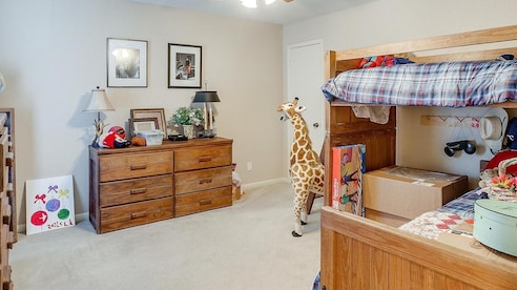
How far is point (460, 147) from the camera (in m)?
3.010
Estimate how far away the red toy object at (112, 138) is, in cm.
335.1
